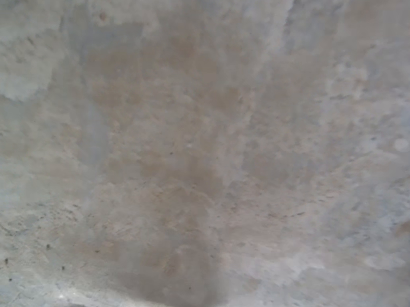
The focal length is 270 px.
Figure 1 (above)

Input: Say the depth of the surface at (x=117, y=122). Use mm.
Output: approx. 95 millimeters
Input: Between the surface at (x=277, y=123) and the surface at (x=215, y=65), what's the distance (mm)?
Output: approx. 28 millimeters
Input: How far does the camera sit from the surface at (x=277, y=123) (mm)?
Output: approx. 98 millimeters
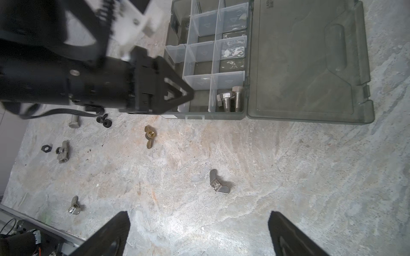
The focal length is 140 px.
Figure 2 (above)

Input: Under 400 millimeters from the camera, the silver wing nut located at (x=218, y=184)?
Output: yes
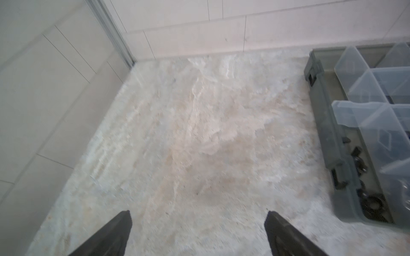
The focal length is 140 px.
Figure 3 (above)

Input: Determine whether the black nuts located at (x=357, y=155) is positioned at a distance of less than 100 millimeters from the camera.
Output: no
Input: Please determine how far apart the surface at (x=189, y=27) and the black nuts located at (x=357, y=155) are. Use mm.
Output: approx. 463 millimeters
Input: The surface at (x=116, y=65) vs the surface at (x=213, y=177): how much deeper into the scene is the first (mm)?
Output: approx. 222 millimeters
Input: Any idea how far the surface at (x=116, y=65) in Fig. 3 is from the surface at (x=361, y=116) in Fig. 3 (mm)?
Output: approx. 617 millimeters
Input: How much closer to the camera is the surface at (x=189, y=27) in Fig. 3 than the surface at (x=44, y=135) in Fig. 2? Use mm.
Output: 89 millimeters
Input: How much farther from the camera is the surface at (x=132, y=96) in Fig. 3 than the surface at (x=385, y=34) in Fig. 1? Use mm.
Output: 327 millimeters
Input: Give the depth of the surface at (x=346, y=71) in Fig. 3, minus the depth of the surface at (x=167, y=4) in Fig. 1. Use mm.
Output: 184 millimeters
